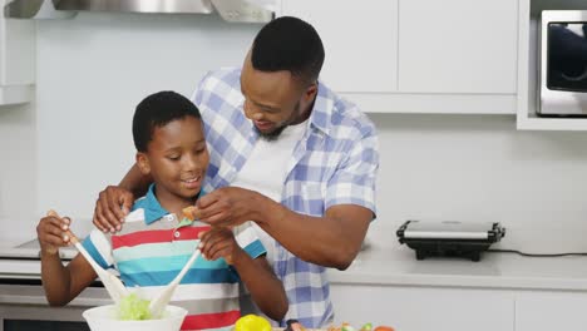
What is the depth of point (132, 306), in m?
1.738
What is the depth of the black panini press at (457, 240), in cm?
329.3
